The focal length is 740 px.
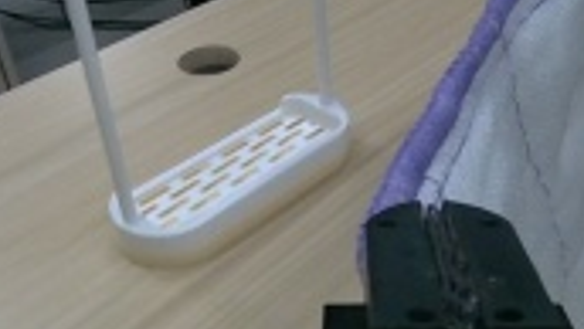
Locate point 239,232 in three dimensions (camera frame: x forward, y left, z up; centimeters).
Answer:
(42.4, 2.9, -3.9)

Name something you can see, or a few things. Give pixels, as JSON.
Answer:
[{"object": "cloth", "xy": [578, 123]}]

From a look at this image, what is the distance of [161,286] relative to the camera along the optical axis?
400 mm

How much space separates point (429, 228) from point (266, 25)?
1.825ft

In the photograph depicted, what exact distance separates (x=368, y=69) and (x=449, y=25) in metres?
0.105

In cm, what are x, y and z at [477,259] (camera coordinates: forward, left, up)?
(9.1, -2.3, -1.2)

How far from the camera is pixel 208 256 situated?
1.365 ft

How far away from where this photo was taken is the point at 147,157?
0.498 m

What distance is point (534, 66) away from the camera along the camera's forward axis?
16.3cm

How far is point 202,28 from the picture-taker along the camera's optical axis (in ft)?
2.136

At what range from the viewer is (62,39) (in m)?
1.978

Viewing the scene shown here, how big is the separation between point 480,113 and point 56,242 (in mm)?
334

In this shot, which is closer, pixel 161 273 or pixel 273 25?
pixel 161 273

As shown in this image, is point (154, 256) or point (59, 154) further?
point (59, 154)

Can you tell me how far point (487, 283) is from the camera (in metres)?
0.084

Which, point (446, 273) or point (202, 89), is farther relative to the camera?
point (202, 89)

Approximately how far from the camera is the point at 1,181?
48.7cm

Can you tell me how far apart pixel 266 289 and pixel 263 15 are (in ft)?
1.111
